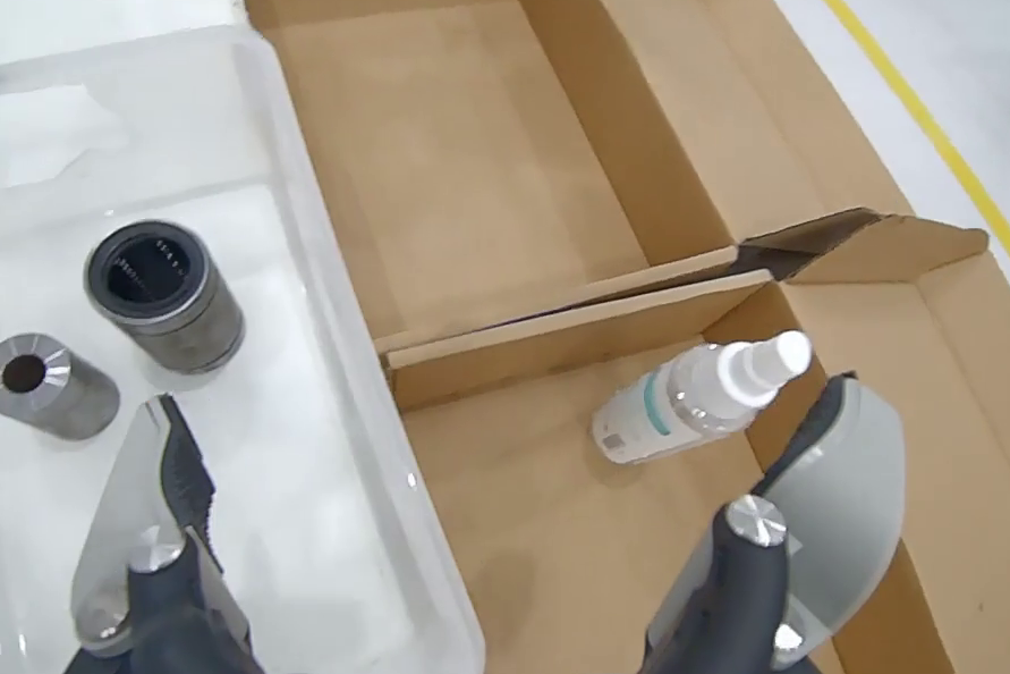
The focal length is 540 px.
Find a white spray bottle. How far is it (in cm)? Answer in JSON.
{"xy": [697, 402], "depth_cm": 21.7}
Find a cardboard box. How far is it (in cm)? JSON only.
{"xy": [961, 464], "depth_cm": 31.5}
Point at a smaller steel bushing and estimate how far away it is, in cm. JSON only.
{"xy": [47, 386], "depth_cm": 22.6}
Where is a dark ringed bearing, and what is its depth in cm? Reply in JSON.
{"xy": [163, 311], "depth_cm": 22.5}
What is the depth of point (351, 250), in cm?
32.4
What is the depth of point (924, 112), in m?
1.526
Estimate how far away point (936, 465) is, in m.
0.296
